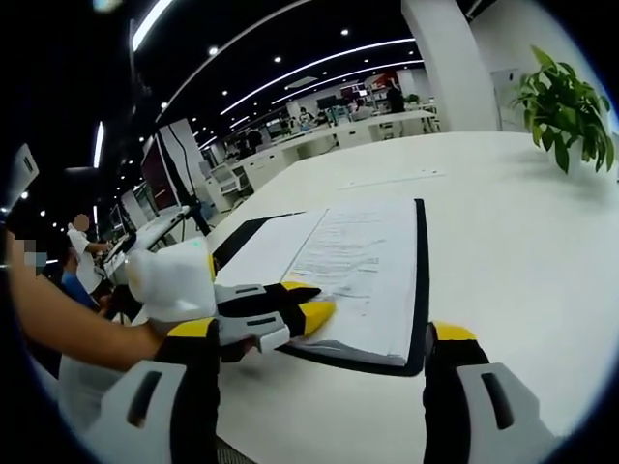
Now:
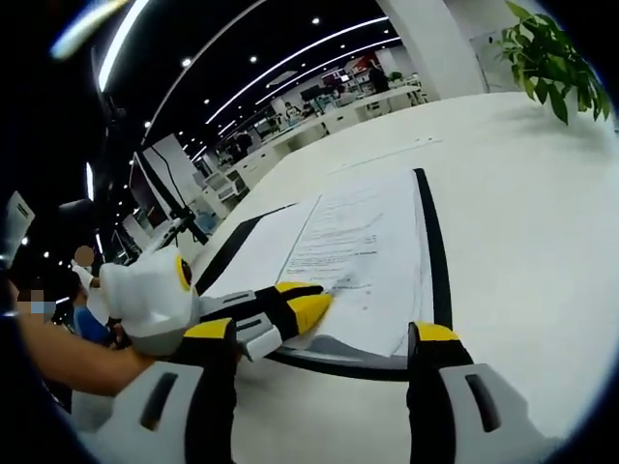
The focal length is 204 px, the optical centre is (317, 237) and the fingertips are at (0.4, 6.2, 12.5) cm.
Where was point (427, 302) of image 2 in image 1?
[409, 323]
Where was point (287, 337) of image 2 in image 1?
[294, 335]
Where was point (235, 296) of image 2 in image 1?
[246, 288]
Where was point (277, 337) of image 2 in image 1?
[287, 335]
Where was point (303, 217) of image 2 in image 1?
[309, 227]
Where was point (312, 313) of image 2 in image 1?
[319, 318]
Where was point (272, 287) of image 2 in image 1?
[278, 284]
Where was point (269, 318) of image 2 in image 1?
[282, 317]
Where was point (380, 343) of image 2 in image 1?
[377, 345]
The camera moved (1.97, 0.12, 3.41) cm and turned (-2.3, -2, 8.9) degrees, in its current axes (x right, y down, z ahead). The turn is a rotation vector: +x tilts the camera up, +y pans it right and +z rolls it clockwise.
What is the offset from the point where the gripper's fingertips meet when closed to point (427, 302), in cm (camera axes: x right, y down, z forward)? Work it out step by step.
Match in image 1: (409, 323)
Lens distortion: too large to triangulate
Depth: about 14.0 cm
Right of the camera: about 8.7 cm
Down from the camera: about 5.2 cm
Offset = (right, down, depth) - fingertips = (8.7, 5.2, 14.0) - (0.4, 6.2, 12.5) = (8.3, -1.0, 1.5) cm
Would the fingertips close on that exact spot? no
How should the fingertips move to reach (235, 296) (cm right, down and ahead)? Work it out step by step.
Match in image 1: (246, 288)
Lens distortion: too large to triangulate
Depth: about 18.9 cm
Right of the camera: about -8.3 cm
Down from the camera: about 6.0 cm
Offset = (right, down, depth) - fingertips = (-8.3, 6.0, 18.9) - (0.4, 6.2, 12.5) = (-8.7, -0.2, 6.4) cm
Would the fingertips close on that exact spot? no
